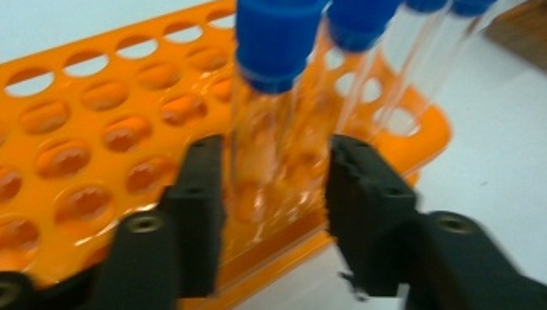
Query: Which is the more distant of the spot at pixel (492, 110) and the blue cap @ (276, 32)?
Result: The spot at pixel (492, 110) sits farther back.
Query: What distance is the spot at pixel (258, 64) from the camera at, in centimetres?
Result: I'd say 7.5 cm.
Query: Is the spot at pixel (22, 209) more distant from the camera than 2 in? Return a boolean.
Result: True
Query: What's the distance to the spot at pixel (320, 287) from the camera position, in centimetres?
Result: Approximately 15.0 cm.
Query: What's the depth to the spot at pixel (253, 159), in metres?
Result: I'd say 0.096 m.
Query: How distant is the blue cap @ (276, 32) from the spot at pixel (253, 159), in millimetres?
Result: Best guess: 38 mm.
